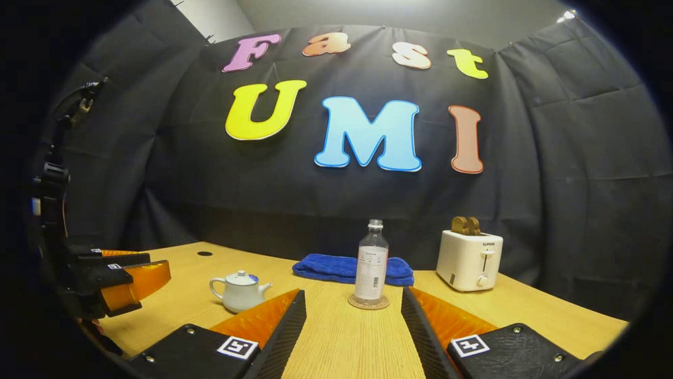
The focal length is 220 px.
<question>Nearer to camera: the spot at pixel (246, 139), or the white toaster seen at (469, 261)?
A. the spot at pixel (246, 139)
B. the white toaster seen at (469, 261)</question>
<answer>B.</answer>
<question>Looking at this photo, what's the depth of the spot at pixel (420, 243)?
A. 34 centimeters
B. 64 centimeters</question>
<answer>B.</answer>
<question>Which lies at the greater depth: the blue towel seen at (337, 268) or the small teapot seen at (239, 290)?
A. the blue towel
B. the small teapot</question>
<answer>A.</answer>
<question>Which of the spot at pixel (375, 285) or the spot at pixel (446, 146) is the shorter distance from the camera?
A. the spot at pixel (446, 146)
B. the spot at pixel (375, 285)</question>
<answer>B.</answer>
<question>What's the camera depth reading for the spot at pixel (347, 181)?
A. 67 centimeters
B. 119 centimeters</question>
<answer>A.</answer>
